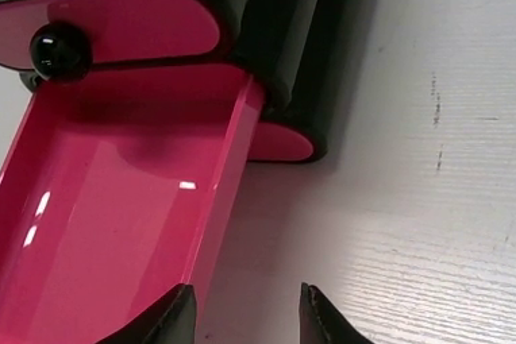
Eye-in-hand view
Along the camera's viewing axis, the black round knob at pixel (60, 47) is 10.3 inches out.
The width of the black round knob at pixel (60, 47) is 1.2 inches.
